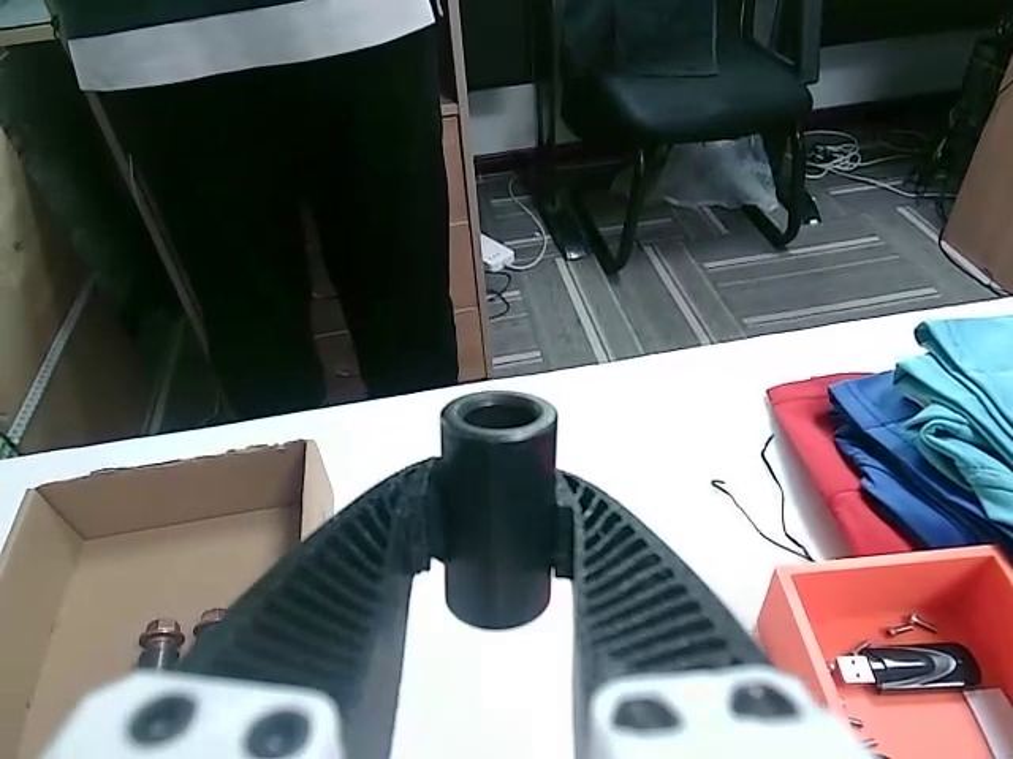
Q: Determine the physical width of the black sleeve.
A: about 21 mm
Q: How far from the camera would you say the black sleeve is?
A: about 126 mm
Q: Check the length of the black sleeve.
A: about 48 mm
